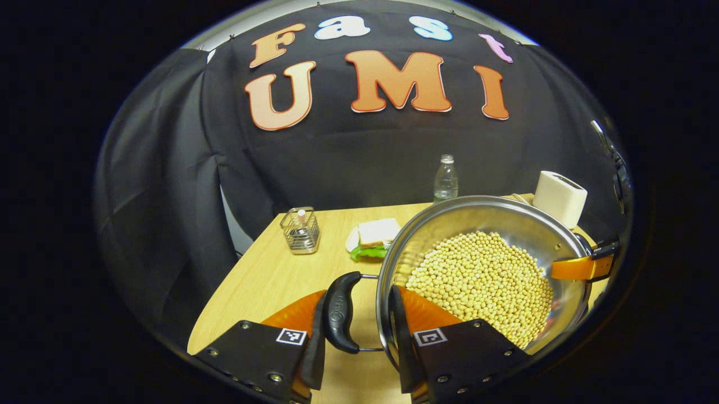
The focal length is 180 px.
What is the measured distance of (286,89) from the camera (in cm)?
49.9

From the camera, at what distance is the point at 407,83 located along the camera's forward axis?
459mm

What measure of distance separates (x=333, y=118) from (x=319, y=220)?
1.353 ft

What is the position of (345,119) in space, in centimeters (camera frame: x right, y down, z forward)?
(-4.7, -33.5, 56.2)

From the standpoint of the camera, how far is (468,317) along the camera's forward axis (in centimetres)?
12.4

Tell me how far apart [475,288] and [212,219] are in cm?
86.2

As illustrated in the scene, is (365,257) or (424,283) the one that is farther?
(365,257)

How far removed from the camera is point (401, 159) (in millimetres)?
625

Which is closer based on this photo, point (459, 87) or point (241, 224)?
point (459, 87)

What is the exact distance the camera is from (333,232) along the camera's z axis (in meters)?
0.52

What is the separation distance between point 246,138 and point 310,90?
0.37 meters

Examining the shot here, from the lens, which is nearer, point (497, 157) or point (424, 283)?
point (424, 283)

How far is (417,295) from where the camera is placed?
11.6cm

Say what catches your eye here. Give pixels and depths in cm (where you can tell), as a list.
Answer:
- steel pot (522, 224)
- wire holder (300, 230)
- sandwich plate (373, 238): 39.5 cm

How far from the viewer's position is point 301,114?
0.56 meters

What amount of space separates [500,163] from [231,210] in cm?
120.1

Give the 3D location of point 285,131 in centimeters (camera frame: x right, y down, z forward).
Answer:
(-28.8, -32.2, 59.8)

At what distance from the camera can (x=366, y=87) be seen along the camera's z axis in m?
0.49
